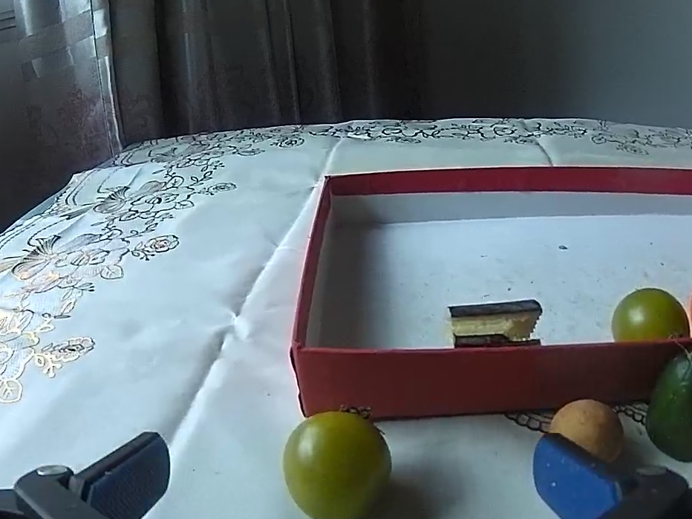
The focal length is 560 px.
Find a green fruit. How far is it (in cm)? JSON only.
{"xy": [337, 464], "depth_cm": 15.5}
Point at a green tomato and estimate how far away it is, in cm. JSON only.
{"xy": [647, 313], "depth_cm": 20.0}
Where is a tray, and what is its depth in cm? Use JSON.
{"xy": [403, 246], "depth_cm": 32.2}
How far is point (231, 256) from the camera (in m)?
0.339
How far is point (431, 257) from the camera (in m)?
0.310
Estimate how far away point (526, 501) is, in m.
0.167
